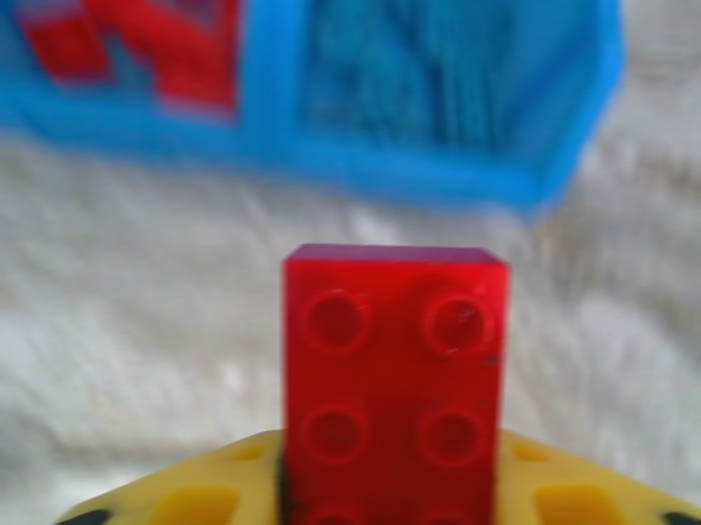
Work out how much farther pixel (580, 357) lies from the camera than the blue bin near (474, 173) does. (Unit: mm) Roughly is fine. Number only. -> 40
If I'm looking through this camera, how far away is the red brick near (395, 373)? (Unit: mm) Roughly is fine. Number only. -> 68
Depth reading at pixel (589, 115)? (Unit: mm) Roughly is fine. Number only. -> 227
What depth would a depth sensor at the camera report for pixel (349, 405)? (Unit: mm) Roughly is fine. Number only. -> 67
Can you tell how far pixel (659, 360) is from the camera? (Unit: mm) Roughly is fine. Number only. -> 300
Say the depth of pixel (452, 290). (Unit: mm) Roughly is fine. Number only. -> 65
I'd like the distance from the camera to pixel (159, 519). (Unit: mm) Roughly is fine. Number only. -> 63
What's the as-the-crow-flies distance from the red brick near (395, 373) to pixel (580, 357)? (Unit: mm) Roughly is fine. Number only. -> 266
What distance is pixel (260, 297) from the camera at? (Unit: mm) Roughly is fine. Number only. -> 282
